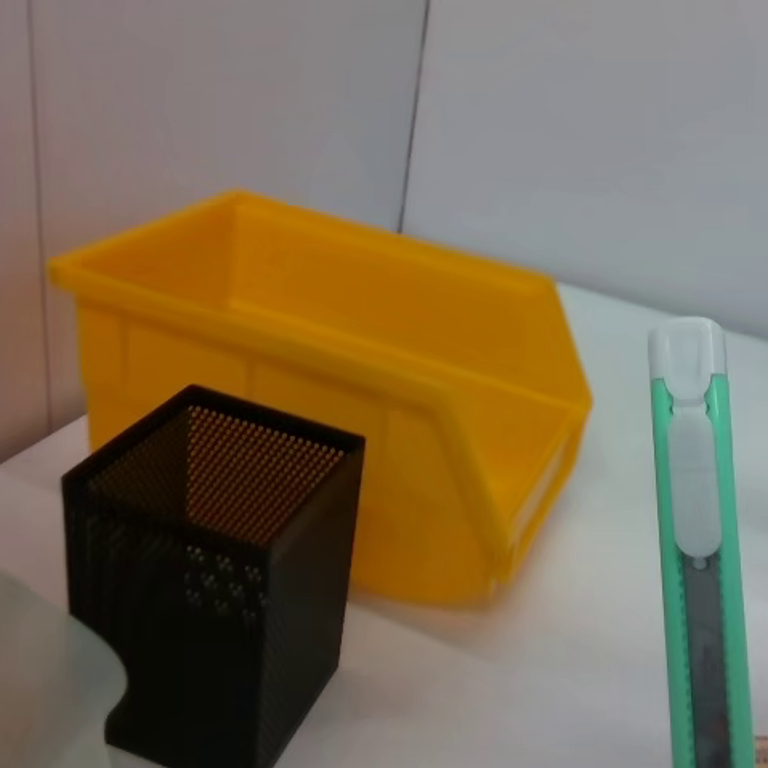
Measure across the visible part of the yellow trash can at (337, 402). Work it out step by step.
Actual size ≈ 24.1 cm
Edge pixels: (77, 330), (573, 468)
Size in pixels = √((573 − 77)² + (468 − 330)²) = 515 px
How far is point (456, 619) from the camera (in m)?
0.435
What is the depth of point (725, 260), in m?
0.783
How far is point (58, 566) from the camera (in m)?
0.427
